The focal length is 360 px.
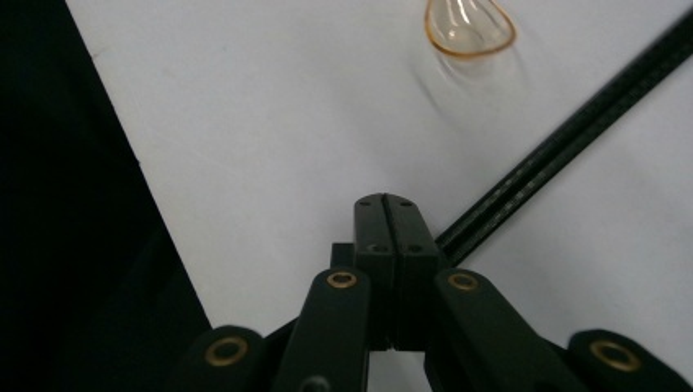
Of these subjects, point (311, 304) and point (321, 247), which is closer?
point (311, 304)

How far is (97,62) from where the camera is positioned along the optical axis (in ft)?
0.444

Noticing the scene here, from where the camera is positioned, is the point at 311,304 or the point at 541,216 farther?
the point at 541,216

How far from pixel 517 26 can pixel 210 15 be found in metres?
0.115

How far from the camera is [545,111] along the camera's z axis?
0.118 m

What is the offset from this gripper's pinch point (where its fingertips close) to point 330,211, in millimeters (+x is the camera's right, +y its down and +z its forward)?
(-14, -4, 1)

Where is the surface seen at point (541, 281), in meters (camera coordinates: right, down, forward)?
(0.058, 0.025, 0.104)

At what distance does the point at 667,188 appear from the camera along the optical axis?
108 mm

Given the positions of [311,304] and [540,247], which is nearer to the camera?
[311,304]

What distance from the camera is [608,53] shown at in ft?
0.396

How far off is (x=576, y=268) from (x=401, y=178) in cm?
5.8

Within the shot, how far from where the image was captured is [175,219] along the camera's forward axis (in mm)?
117

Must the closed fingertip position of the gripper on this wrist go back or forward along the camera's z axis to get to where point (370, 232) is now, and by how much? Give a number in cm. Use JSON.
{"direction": "back", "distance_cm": 3.2}

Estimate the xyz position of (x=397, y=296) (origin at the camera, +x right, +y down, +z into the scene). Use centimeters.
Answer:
(1.1, 2.1, 7.5)

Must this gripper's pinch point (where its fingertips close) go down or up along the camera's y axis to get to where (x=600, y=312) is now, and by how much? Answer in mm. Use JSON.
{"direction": "down", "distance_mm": 25}

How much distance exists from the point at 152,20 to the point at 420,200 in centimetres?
12.5

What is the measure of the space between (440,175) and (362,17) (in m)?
0.067

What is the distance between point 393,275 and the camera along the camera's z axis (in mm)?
74

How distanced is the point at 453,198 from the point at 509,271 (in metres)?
0.027

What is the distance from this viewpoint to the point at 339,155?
11.8 cm

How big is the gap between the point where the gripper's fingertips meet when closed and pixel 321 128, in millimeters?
37

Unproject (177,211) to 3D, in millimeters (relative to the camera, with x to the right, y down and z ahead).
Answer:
(-56, 5, 117)

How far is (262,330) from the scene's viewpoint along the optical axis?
0.105 meters

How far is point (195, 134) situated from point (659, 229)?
15.1cm

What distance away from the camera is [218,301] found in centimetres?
10.9
